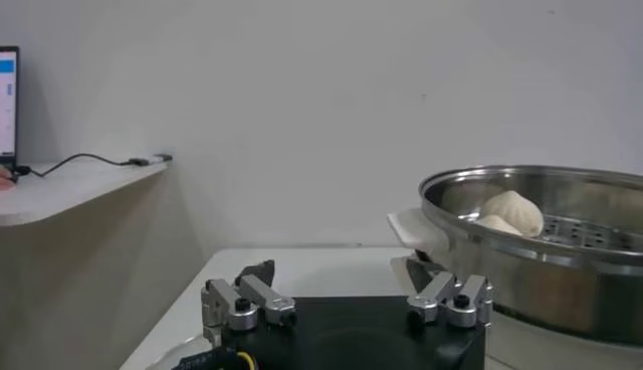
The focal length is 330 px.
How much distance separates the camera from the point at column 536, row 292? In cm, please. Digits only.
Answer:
25.2
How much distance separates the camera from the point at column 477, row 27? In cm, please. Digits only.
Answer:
60.9
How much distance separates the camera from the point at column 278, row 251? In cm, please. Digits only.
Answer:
72.6
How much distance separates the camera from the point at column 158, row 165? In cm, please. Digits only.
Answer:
67.3
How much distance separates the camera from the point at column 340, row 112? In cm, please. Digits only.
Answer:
66.8
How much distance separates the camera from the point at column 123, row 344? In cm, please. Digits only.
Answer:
85.2
